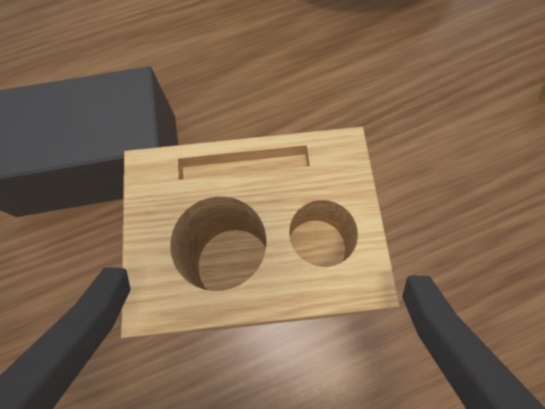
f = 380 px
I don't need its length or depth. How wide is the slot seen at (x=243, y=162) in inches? 0.4
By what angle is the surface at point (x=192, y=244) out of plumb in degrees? 0
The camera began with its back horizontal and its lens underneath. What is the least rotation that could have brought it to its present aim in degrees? 18
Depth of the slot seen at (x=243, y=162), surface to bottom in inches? 0.4
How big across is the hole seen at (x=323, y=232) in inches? 1.1
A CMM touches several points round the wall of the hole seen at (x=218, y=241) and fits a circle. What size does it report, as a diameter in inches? 1.5
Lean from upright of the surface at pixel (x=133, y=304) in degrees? 90
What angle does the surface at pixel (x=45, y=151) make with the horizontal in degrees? 0
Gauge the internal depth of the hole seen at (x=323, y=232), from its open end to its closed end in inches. 1.2
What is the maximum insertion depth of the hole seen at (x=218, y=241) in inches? 2.2
